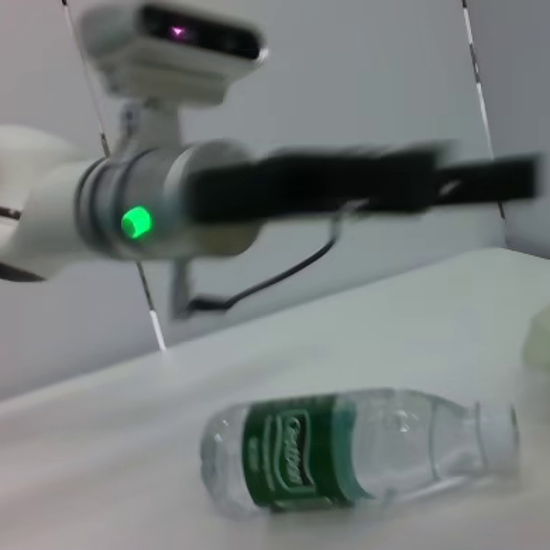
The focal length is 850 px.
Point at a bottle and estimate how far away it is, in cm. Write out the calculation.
Location: (337, 450)
Edge pixels: (202, 464), (516, 431)
Apparent size = √((516 - 202)² + (464 - 431)²) = 316 px
Physical size ≈ 17.8 cm
Depth = focal length × physical size / apparent size = 850 × 17.8 / 316 = 47.9 cm
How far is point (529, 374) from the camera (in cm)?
61.4
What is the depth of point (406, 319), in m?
0.796
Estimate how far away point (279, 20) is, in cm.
86.8
